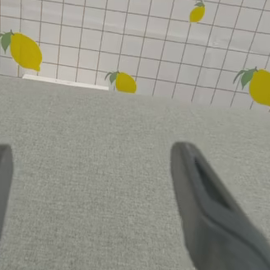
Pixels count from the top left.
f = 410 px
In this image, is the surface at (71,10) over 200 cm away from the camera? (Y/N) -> N
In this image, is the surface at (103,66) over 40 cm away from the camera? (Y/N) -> Y
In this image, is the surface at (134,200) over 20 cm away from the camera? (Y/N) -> Y
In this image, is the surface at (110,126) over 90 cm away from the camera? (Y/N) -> N
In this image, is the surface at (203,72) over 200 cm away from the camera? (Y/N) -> N
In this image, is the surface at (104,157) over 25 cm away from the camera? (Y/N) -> Y
